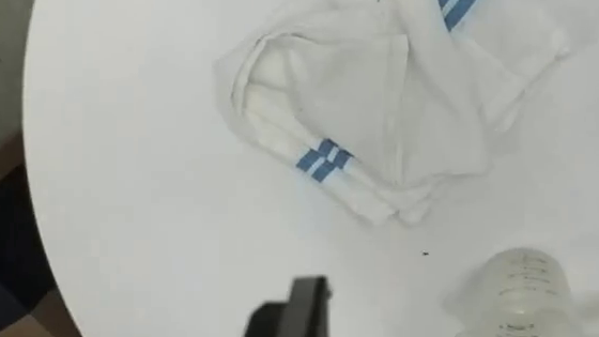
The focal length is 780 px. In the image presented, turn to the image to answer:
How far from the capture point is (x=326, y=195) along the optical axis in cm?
62.0

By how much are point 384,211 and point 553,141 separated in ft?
0.458

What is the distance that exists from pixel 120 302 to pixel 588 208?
416 millimetres

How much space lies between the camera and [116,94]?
0.629 m

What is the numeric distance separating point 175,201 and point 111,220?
0.065 metres

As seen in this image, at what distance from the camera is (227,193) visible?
642 millimetres

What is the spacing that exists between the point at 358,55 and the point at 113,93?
0.202m

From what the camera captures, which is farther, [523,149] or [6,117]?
[6,117]

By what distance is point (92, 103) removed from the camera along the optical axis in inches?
25.13

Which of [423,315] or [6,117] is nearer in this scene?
[423,315]

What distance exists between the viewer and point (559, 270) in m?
0.594

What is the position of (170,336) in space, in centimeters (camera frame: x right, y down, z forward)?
(-11.6, 15.4, 72.6)

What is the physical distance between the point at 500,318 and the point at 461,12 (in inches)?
8.65

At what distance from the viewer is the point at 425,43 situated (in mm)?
529

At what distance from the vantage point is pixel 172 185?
652mm

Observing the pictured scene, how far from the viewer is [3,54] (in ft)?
5.732

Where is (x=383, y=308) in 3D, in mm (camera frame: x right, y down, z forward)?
(71, 119, 657)

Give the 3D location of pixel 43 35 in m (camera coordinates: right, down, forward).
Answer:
(-0.189, -0.098, 0.622)

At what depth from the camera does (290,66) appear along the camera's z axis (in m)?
0.577

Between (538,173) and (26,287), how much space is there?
93.8 centimetres
